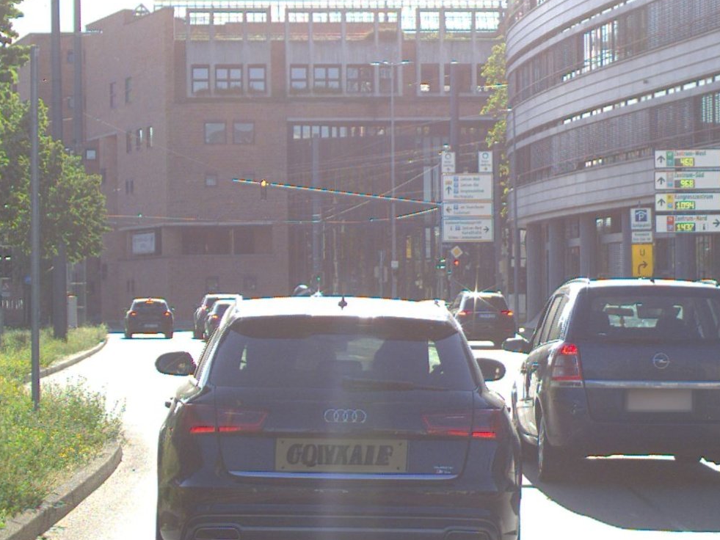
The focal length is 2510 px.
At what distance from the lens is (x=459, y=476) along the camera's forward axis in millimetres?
11562

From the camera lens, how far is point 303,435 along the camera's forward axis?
1160 centimetres

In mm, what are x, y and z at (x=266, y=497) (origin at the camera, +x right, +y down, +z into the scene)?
(-430, 1040, 11607)

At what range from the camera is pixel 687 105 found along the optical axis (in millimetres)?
77462

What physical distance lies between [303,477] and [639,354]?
7.91 meters

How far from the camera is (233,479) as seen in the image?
38.0ft

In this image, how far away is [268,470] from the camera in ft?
38.0

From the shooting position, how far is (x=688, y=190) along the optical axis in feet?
216

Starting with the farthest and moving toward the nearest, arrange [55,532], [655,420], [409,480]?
[655,420], [55,532], [409,480]

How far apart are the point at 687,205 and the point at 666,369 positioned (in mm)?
47490

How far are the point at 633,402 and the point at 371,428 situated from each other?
7597 millimetres

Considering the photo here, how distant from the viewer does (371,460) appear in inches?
452

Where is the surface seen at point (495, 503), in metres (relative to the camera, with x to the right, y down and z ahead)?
(0.62, 1.06, 11.44)

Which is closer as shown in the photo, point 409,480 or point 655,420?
point 409,480

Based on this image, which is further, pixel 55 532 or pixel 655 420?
pixel 655 420

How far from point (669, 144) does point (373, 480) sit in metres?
68.4

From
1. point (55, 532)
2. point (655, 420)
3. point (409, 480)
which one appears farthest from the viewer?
point (655, 420)

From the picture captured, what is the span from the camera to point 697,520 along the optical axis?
17461mm

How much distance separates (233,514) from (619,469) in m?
8.60

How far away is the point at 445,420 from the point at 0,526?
11.5 feet

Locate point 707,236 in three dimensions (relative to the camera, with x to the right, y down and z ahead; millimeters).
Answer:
(9144, -885, 65854)

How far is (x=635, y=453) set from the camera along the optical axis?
18940 millimetres
